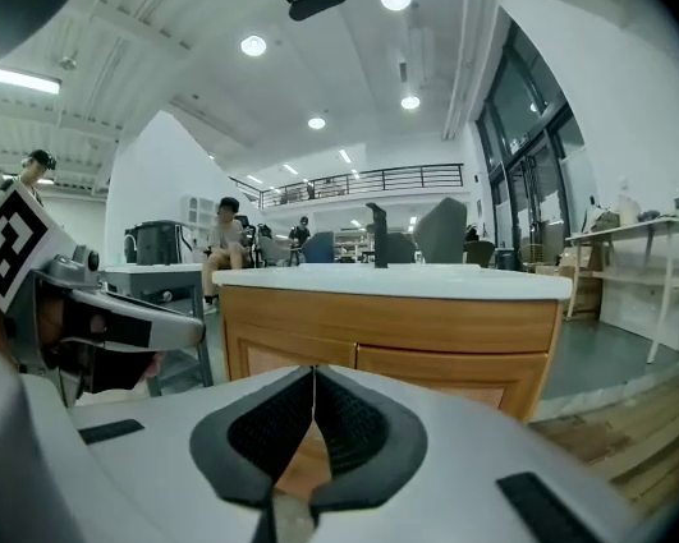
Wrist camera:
camera-to-spot at pixel (290, 286) distance (m):
0.31
the spot at pixel (462, 290) distance from viewpoint (m):
0.23
measured depth of the spot at pixel (161, 336) (m):
0.10
the spot at pixel (349, 133) distance from lens (m):
5.55
the spot at pixel (290, 286) to the spot at pixel (161, 336) dist (m):
0.22
true distance the spot at pixel (462, 290) to the spot at pixel (296, 253) (m):
2.20
nearer to lens (the spot at pixel (316, 170) / the spot at pixel (296, 253)):
spot at pixel (296, 253)
dist the spot at pixel (269, 243) to the spot at pixel (316, 170) (m):
5.22
